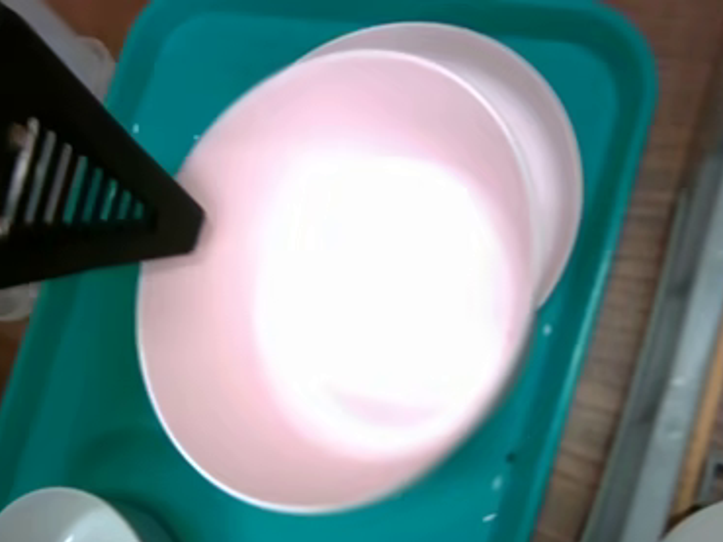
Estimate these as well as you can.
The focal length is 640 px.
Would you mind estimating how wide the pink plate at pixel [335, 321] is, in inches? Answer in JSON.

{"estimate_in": 4.1}

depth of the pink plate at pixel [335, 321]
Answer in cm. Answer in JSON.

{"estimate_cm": 21.4}

